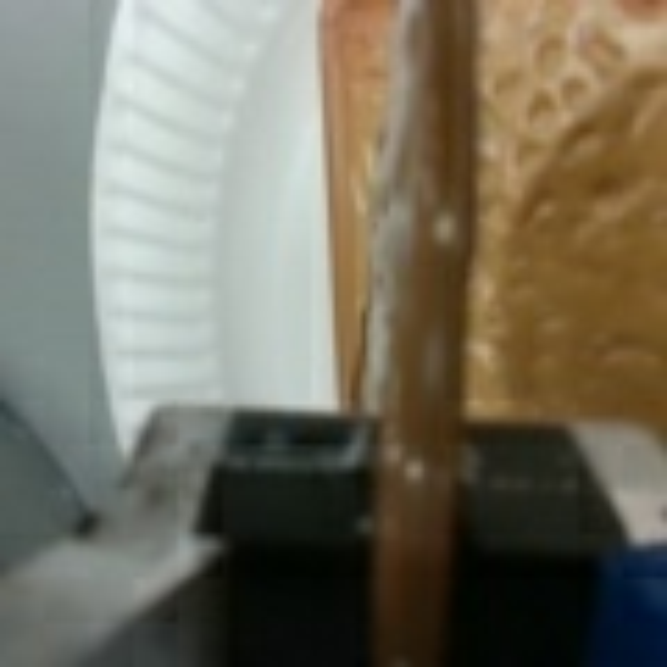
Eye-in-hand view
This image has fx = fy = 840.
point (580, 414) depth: 0.117 meters
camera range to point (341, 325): 0.148 meters
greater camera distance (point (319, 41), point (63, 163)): Point (63, 163)
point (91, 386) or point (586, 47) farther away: Point (91, 386)
